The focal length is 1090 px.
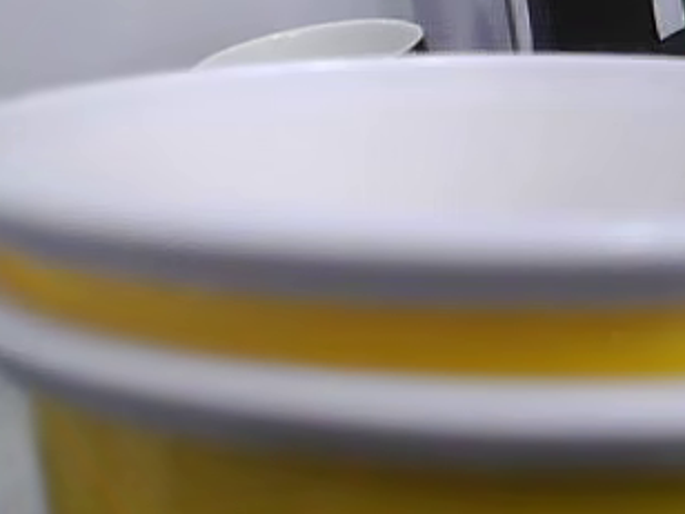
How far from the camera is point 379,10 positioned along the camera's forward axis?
426 mm

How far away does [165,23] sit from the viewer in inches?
15.23

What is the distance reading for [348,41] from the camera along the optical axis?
344mm

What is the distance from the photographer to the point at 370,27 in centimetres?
34.2

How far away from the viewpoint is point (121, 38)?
38.1 cm

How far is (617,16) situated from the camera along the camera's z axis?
0.370m

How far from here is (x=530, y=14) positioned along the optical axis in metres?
0.384
